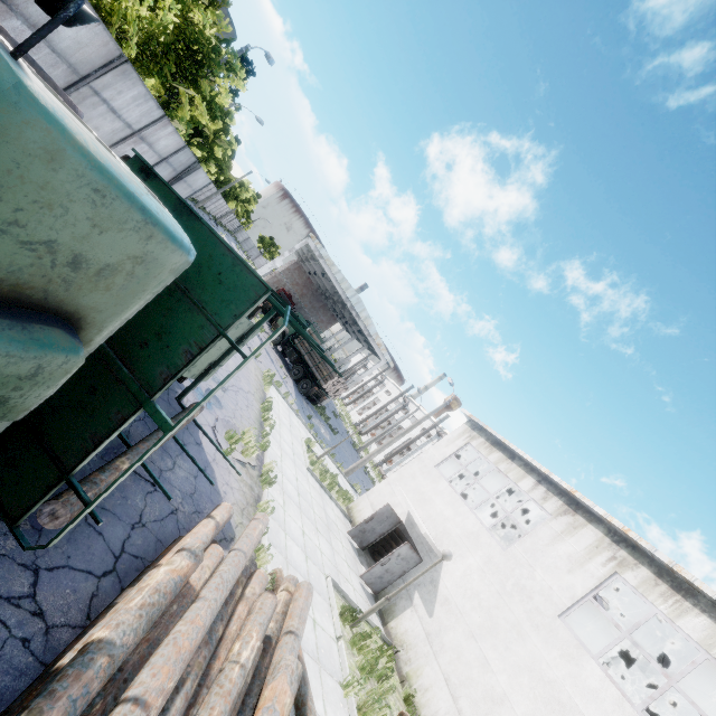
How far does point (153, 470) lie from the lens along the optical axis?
20.8 ft

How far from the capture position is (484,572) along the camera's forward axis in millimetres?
12031

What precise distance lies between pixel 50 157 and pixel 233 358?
15362mm

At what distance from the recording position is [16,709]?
8.22ft

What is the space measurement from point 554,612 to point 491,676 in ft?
7.96

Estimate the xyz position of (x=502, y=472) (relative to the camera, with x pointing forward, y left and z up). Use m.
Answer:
(15.09, -6.11, -4.83)

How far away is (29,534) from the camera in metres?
3.87

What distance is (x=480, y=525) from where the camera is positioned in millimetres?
13555

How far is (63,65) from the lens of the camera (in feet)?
21.3

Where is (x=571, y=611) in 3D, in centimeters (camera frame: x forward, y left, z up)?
(995, -592, -704)

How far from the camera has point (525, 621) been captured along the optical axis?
33.7 feet

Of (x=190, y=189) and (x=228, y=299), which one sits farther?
(x=190, y=189)

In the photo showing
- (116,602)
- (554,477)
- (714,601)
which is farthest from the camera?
(554,477)

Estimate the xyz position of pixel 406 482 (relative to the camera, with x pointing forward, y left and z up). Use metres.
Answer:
(17.61, -2.39, -6.14)

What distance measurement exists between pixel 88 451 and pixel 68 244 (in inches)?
88.0

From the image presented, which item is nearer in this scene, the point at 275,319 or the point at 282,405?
the point at 282,405

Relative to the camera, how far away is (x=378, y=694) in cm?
853

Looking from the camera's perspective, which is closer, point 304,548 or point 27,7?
point 27,7

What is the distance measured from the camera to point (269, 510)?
30.6 feet

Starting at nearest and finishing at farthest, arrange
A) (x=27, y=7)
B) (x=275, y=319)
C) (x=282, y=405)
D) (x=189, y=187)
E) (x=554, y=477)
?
(x=27, y=7) < (x=554, y=477) < (x=189, y=187) < (x=282, y=405) < (x=275, y=319)

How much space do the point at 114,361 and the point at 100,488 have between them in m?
1.92

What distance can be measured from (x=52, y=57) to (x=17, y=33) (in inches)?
30.6

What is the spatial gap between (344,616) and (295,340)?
2372 cm
